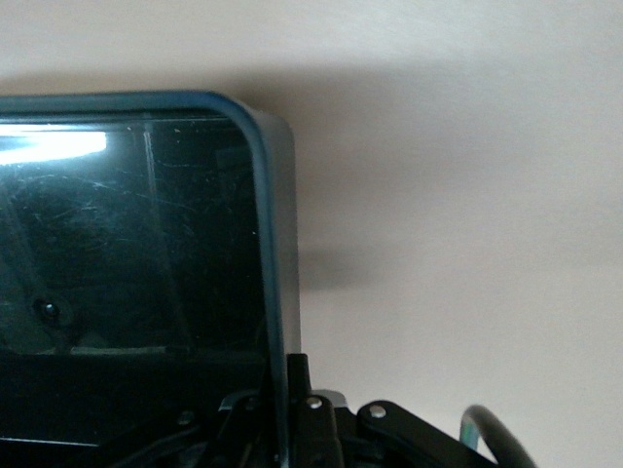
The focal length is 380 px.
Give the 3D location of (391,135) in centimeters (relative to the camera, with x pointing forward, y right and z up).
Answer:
(21.9, 4.5, 5.8)

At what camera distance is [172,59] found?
8.45 inches

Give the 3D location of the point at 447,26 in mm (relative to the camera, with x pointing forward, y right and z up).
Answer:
(194, 69, 108)

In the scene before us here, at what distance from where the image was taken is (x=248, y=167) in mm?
201

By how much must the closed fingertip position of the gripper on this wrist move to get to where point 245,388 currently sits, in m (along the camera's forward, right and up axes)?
(0.077, -0.033, -0.038)

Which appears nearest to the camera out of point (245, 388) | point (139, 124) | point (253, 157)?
point (253, 157)

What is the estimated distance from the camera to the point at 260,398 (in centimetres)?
12.0

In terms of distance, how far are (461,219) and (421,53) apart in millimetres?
101

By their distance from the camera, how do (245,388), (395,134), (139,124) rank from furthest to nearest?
(245,388) → (395,134) → (139,124)

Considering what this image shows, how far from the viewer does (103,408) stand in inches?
9.94

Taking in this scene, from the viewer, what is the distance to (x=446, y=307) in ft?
0.859

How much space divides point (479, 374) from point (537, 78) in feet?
0.677

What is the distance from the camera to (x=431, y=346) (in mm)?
277

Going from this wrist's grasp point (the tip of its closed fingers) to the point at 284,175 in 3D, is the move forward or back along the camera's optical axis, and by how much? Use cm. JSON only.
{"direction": "back", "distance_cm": 3.1}

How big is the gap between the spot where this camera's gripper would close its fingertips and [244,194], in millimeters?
97

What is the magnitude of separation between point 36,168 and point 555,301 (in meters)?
0.331

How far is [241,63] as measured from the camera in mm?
212

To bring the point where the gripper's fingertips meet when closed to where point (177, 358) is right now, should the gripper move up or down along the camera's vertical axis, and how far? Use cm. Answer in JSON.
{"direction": "down", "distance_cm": 2.2}

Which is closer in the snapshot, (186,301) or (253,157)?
(253,157)

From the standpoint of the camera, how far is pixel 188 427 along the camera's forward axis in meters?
0.105

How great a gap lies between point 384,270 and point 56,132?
209 mm

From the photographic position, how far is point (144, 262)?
0.751ft

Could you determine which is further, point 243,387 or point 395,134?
point 243,387

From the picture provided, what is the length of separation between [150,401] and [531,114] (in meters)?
0.293

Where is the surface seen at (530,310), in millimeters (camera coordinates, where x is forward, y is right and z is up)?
(256, 148, -51)

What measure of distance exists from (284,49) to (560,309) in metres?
0.243
